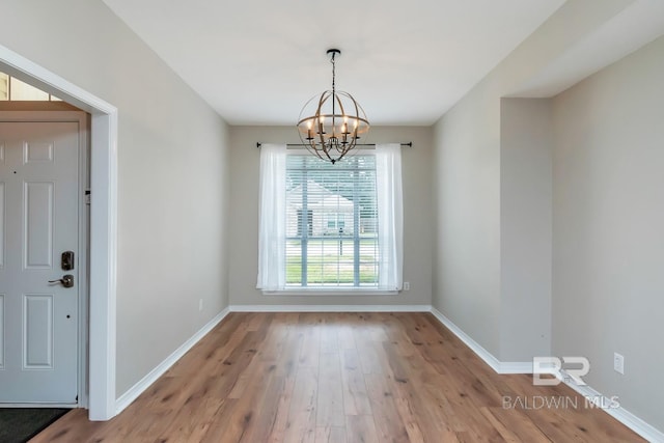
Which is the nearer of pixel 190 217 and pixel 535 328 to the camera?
pixel 535 328

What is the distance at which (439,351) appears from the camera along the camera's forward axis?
364 cm

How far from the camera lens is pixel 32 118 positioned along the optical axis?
8.18 feet

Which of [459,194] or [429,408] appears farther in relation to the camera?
[459,194]

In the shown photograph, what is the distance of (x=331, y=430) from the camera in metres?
2.24

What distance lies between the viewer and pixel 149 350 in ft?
9.52

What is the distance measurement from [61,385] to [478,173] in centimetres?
401

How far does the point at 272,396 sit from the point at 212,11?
282cm

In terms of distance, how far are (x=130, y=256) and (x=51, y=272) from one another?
0.52 metres

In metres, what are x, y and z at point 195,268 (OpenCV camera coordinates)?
(-1.55, 0.53, 3.91)

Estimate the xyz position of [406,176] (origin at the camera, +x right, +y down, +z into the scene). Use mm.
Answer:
(1122, -675, 5219)

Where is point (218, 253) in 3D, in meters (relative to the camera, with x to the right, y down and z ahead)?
(-1.55, 0.44, 4.71)

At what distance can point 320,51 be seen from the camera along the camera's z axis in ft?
9.46

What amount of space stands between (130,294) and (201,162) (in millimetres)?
1929

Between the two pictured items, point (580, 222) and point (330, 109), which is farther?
point (330, 109)

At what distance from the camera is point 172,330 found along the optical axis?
3.32 metres

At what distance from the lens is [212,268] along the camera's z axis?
14.6 feet

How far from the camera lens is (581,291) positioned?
2.76 meters

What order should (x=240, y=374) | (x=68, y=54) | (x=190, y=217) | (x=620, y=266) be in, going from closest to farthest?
(x=68, y=54)
(x=620, y=266)
(x=240, y=374)
(x=190, y=217)

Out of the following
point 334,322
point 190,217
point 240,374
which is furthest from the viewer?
point 334,322

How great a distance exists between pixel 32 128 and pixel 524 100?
3.98m

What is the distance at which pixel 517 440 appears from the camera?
2.14 m

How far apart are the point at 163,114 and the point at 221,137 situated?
170 cm
